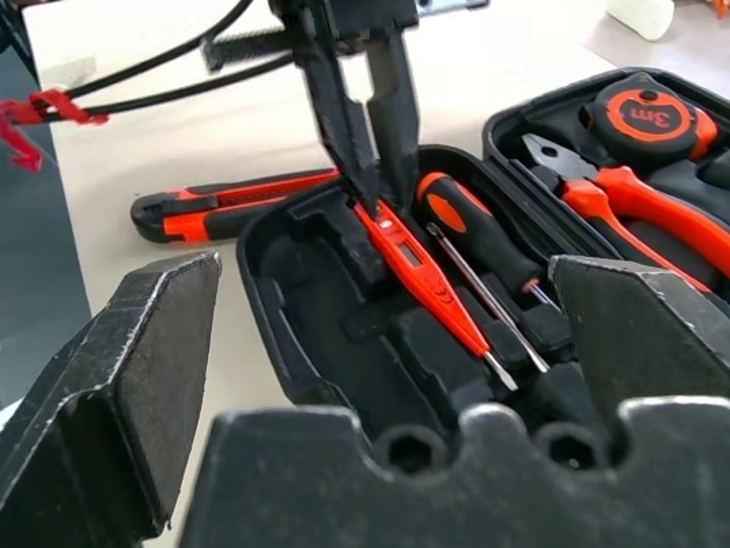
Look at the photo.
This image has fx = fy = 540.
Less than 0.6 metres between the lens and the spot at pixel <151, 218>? yes
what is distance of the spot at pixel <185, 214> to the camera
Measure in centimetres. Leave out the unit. 27.9
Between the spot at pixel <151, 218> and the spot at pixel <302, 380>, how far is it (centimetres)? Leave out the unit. 13.1
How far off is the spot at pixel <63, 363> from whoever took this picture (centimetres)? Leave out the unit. 6.0
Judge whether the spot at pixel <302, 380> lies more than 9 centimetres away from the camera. yes
